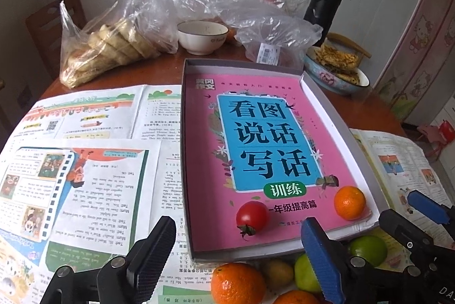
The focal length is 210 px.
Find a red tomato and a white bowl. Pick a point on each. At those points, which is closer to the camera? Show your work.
Red tomato: at (251, 216), depth ≈ 16.9 cm
White bowl: at (202, 36), depth ≈ 34.2 cm
Depths: 16.9 < 34.2
Answer: red tomato
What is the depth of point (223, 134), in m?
0.254
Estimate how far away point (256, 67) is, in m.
0.342
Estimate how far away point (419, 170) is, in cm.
33.6
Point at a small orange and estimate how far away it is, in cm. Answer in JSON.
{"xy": [349, 202], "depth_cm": 19.6}
